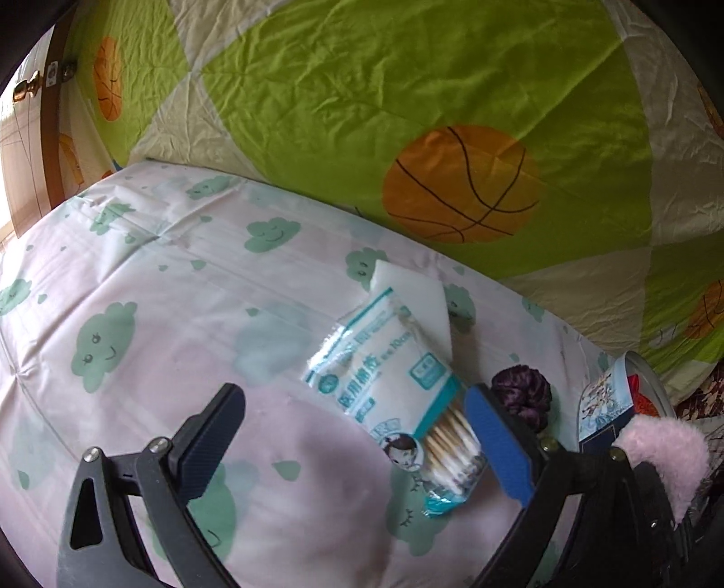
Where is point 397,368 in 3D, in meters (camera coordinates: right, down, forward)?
(0.021, 0.029, 0.131)

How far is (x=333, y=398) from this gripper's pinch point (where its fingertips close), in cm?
2.6

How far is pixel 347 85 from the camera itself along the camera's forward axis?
179 millimetres

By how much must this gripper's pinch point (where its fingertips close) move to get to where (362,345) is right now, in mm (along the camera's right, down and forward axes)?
(5, -16, 13)

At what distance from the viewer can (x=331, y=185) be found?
0.876 ft

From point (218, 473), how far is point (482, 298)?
0.281 meters

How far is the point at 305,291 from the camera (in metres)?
0.204

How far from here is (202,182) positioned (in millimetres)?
274

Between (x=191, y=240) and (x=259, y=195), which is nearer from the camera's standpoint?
(x=191, y=240)

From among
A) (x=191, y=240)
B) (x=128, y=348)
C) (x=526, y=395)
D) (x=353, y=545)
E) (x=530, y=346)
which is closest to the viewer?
(x=353, y=545)

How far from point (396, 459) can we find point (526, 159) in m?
0.251

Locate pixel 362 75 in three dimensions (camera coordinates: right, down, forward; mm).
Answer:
(7, -195, 170)

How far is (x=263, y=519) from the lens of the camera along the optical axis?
0.314ft

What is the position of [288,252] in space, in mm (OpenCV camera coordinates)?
(-57, -49, 231)

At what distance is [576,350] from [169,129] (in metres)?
0.606

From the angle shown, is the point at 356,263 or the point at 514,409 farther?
the point at 356,263

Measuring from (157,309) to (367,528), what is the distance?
7.08 inches

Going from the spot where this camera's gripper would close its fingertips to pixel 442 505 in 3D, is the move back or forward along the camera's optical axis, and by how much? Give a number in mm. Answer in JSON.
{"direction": "back", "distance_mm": 23}

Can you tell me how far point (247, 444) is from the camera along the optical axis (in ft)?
0.392

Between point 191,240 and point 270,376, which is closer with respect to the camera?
point 270,376

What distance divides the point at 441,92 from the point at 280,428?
0.264 meters

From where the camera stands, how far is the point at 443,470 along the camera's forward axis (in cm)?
11.0

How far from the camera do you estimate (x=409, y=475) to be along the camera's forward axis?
5.15 inches

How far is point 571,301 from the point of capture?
29.2cm

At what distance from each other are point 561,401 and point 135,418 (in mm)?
337

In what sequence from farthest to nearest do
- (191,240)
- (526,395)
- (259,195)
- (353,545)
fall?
(259,195), (191,240), (526,395), (353,545)

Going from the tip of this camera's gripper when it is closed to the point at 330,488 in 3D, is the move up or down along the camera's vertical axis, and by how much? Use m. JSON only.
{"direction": "down", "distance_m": 0.054}
